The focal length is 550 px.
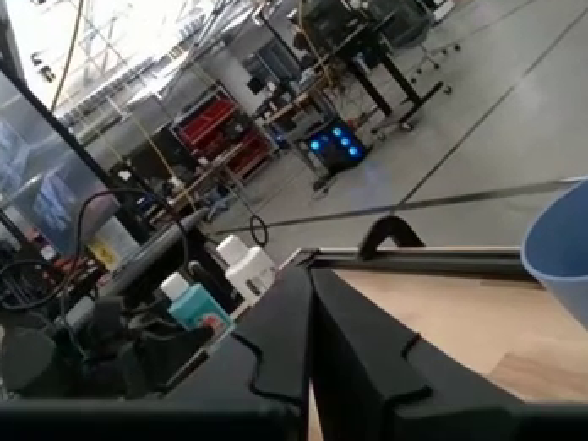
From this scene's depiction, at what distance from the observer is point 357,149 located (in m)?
5.182

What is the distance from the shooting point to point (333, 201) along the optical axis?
186.00 inches

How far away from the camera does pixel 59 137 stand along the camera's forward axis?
990 millimetres

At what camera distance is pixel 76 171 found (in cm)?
104.4

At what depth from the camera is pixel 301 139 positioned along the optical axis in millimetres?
5277

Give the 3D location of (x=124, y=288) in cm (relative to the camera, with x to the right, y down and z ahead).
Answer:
(-36.3, 14.3, 115.8)

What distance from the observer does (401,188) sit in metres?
3.827

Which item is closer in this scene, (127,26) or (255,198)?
(127,26)

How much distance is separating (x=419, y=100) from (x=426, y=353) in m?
5.312

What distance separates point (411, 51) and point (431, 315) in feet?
18.023

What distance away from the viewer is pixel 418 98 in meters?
5.135

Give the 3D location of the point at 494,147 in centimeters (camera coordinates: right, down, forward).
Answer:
(118.6, -43.6, 333.6)

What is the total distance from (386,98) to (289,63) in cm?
100.7

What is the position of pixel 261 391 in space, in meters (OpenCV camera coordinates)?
(-0.004, 0.019, 0.061)

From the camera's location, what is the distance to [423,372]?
67 mm

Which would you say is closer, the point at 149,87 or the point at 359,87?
the point at 149,87

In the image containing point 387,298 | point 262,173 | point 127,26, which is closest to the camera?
point 387,298

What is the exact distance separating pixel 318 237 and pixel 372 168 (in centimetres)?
90.7

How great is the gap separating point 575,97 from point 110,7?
363.2 centimetres

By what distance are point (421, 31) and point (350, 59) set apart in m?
1.098

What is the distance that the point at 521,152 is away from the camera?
3.012m

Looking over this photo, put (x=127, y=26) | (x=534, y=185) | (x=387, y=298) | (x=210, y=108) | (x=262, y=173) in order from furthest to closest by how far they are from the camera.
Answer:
(x=262, y=173)
(x=210, y=108)
(x=127, y=26)
(x=534, y=185)
(x=387, y=298)
